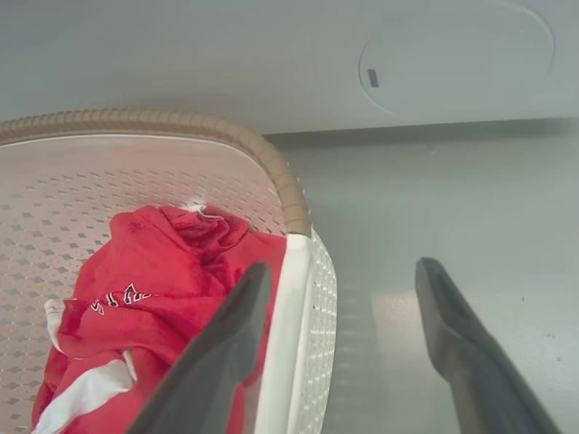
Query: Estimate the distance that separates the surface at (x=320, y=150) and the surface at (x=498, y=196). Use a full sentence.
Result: distance from the surface at (x=320, y=150) to the surface at (x=498, y=196) is roughly 13.7 centimetres
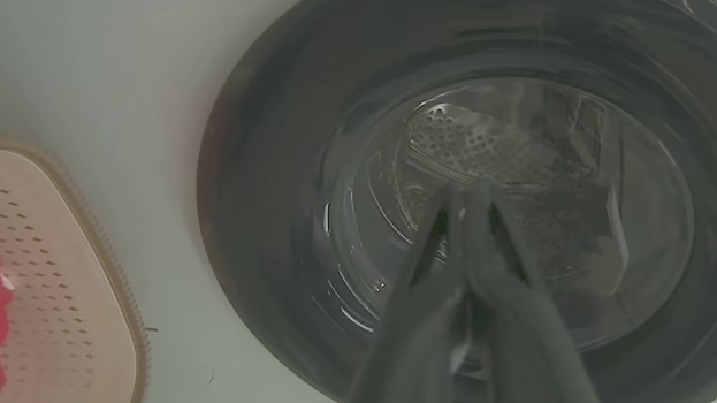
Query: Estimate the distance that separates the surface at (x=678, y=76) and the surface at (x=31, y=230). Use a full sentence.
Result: distance from the surface at (x=678, y=76) to the surface at (x=31, y=230) is roughly 51.5 centimetres
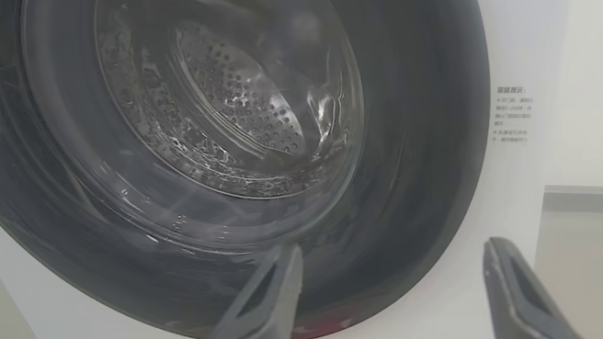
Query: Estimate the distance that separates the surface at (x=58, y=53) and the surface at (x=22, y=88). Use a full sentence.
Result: distance from the surface at (x=58, y=53) to the surface at (x=22, y=88) is roughly 4.0 centimetres
